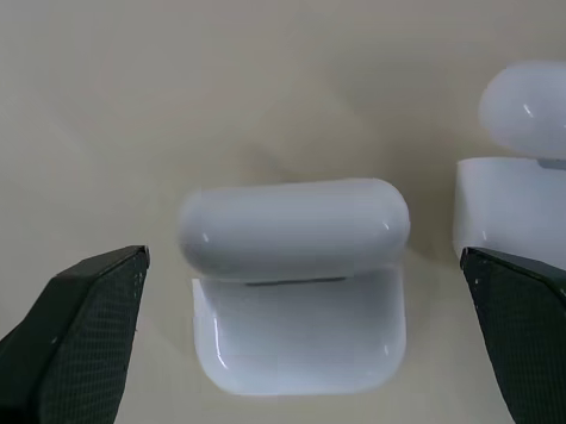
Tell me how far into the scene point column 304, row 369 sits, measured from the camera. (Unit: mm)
95 millimetres.

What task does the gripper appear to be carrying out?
The gripper appears to be positioning itself to grasp the item between its fingers.

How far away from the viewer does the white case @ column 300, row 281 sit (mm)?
96 millimetres.

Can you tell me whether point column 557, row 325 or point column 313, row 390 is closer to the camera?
Point column 557, row 325.

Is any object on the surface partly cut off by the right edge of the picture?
Yes, an object on the surface extends beyond the right edge of the picture.

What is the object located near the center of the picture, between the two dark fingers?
It is a glossy white object with rounded edges that resembles a small earbud case with its lid open.

